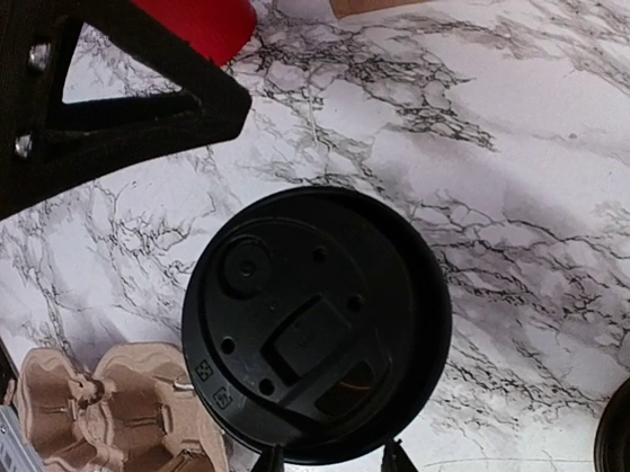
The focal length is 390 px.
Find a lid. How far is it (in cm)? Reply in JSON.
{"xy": [318, 315], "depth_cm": 10.2}
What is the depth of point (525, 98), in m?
0.220
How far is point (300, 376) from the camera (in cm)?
10.0
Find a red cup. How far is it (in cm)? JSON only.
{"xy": [218, 27], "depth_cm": 26.6}
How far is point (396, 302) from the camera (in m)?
0.098
